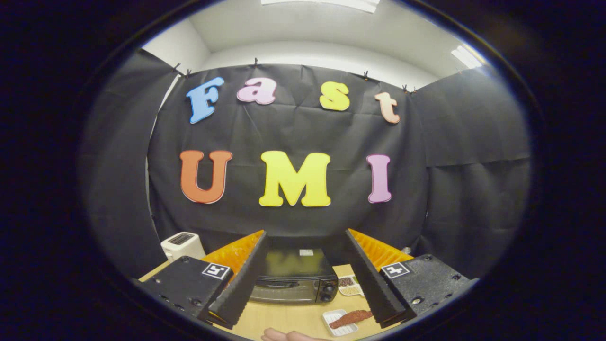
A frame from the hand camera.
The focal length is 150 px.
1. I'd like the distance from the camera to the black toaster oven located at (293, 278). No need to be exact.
about 32 centimeters
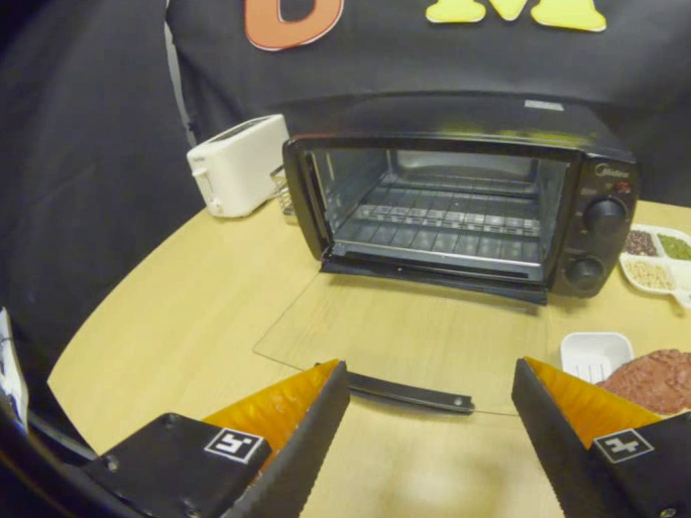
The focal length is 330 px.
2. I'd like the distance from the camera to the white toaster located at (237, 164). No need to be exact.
about 56 centimeters
